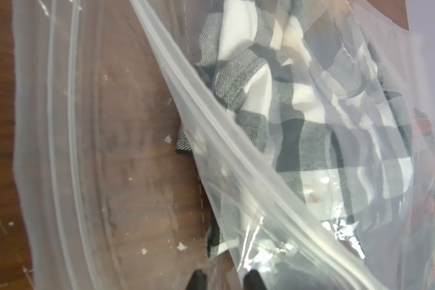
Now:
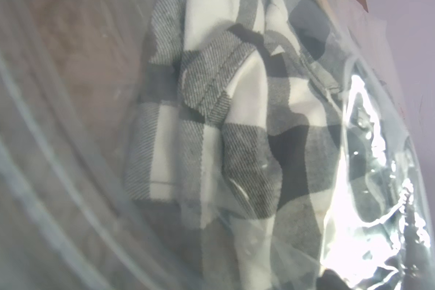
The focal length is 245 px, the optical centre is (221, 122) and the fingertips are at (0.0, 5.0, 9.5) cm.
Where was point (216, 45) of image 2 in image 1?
[240, 58]
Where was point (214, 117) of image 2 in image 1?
[233, 105]
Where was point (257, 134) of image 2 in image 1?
[260, 119]
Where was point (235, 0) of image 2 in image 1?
[254, 26]
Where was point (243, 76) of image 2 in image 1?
[256, 80]
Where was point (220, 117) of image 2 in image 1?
[238, 105]
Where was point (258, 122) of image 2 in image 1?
[262, 112]
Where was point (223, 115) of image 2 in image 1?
[239, 104]
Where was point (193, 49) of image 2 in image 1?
[224, 59]
